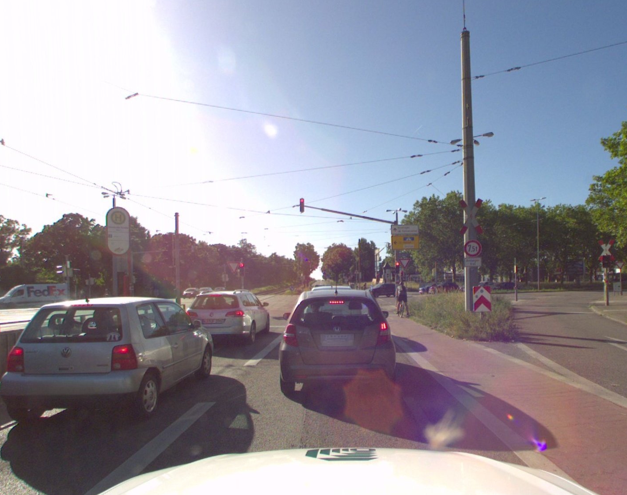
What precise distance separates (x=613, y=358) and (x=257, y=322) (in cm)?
879

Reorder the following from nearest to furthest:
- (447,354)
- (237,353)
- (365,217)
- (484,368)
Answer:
1. (484,368)
2. (447,354)
3. (237,353)
4. (365,217)

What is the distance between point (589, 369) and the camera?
727 cm

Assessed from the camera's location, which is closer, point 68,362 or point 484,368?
point 68,362

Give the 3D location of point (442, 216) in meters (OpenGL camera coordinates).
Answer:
(23.07, 5.33, -75.34)

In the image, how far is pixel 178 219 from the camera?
14915mm

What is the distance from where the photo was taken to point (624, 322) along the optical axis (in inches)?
621

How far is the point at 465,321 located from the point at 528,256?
233 feet

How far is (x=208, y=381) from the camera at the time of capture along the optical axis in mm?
7019

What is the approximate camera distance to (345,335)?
5.80 meters

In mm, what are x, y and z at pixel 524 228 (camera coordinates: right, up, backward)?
(38740, 3228, -76928)

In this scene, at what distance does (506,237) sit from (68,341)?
82481mm

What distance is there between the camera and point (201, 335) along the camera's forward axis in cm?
702

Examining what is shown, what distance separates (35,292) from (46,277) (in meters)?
33.6

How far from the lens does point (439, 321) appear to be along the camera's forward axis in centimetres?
1483

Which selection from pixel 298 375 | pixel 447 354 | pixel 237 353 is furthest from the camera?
pixel 237 353

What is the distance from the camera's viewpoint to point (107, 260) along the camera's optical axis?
217 ft

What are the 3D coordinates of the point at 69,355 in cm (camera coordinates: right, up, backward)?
(-273, -122, -488)

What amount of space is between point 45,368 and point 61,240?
6938cm

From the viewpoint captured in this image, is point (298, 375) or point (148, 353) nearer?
point (148, 353)

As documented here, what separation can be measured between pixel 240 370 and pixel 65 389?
3.42 meters

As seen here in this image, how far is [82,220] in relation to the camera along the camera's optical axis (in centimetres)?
6929

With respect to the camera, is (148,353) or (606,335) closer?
(148,353)
